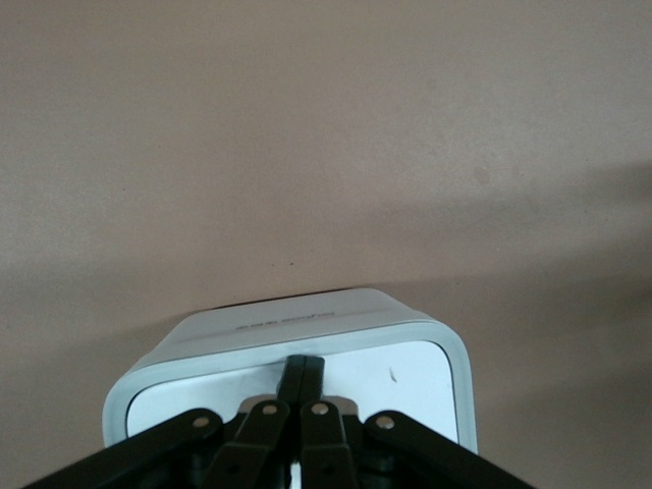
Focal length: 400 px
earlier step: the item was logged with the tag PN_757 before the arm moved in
Now determine: the spot at column 33, row 75 or the point near column 408, row 372, which is farther from the camera?
the spot at column 33, row 75
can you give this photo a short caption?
a black robot gripper reaches over a white, rounded box-like object on a plain tan surface.
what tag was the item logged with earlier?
the item was logged with the tag PN_757.
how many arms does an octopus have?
an octopus has eight arms.
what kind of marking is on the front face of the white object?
a small dark mark
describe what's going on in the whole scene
a black gripper with its fingers together is in front of a white object with rounded corners. the object sits on a plain brownish surface with soft shadows across it, and there's not much else around.
